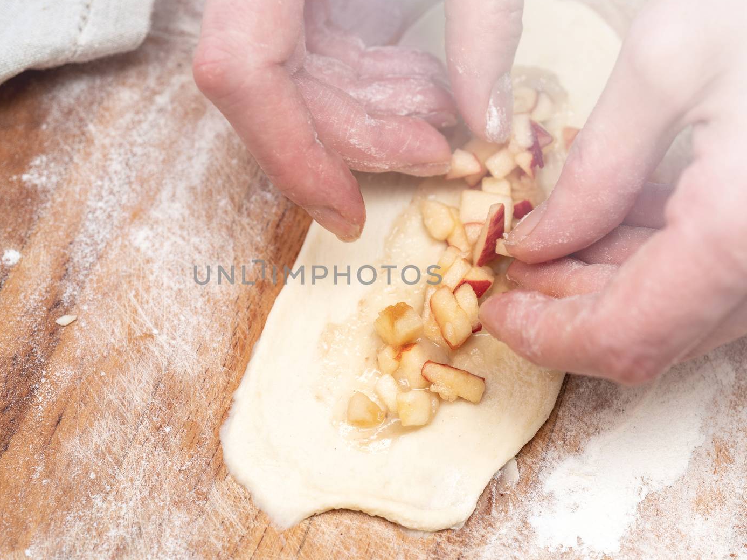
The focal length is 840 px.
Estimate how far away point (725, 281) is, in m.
0.171
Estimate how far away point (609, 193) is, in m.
0.203
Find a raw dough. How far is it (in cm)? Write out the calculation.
Pixel: (341, 341)
Endpoints: (285, 526), (566, 0)
Size in the image = √((566 − 285)² + (526 − 0)²) = 596 px
True size ≈ 16.6 cm
Depth = focal length × true size ÷ size in the image = 840 × 16.6 ÷ 596 = 23.4 cm
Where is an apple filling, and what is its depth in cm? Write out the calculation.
Pixel: (461, 270)
Endpoints: (375, 426), (541, 92)
Size in the image = √((541 − 375)² + (426 − 92)²) = 373 px
True size ≈ 10.5 cm
Depth = focal length × true size ÷ size in the image = 840 × 10.5 ÷ 373 = 23.6 cm
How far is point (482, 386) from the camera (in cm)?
22.8
